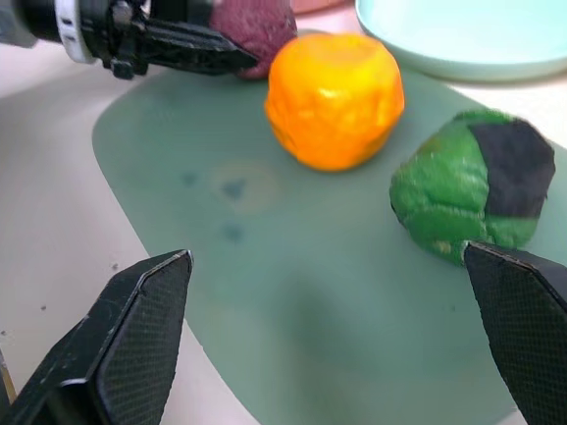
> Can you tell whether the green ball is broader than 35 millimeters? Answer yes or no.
Yes
